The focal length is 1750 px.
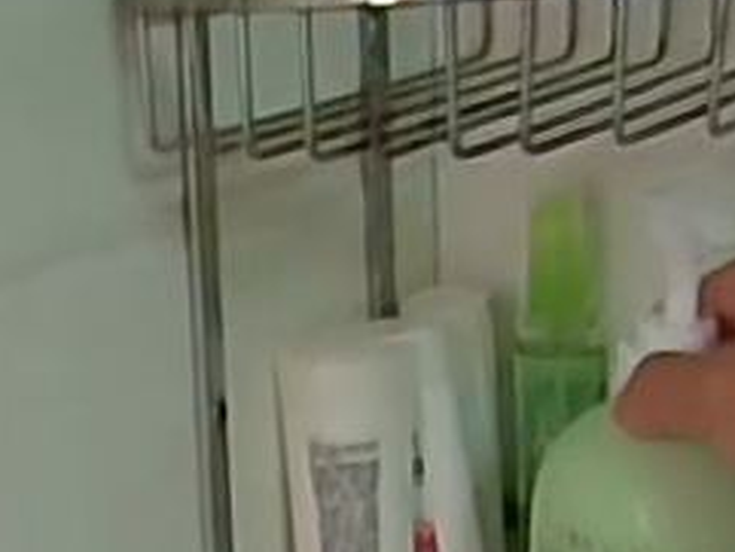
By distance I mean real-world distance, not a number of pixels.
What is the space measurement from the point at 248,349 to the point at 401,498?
75 mm

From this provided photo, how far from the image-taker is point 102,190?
50.9cm

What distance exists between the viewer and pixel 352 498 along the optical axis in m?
0.587

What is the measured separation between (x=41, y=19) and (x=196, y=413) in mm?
141

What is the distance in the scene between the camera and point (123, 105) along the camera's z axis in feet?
1.681

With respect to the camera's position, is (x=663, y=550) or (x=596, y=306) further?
(x=596, y=306)

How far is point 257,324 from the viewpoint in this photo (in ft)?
1.931

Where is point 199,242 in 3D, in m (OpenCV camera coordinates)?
(-0.053, -0.011, 0.548)

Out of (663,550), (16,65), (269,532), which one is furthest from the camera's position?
(269,532)

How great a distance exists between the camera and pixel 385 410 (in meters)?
0.600

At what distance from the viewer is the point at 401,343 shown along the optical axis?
60.4cm

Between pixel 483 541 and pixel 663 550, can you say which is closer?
pixel 663 550

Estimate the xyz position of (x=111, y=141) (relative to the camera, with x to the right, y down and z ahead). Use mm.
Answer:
(-75, -39, 509)

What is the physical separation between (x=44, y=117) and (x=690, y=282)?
0.200m

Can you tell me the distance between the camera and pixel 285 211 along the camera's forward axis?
0.593 meters

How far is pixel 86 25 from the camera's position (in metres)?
0.501

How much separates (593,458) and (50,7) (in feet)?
0.709

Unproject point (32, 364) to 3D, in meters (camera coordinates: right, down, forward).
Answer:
(-0.097, 0.026, 0.502)

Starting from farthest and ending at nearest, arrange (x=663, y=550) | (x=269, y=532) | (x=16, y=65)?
(x=269, y=532) > (x=663, y=550) > (x=16, y=65)

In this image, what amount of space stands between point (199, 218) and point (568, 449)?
13.7 cm

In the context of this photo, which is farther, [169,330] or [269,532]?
[269,532]

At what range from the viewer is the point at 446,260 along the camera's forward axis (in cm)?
69.3

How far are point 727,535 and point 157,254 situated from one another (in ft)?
0.623
